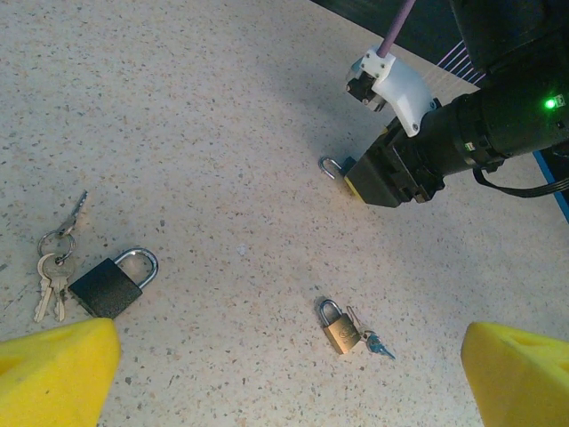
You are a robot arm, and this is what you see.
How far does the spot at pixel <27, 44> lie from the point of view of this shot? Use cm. 26.6 cm
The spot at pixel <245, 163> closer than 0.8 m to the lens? yes
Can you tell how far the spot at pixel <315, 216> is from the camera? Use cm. 33.1 cm
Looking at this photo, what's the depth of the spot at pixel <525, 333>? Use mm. 83 mm
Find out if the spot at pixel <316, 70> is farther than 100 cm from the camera no
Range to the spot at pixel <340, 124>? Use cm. 41.7 cm
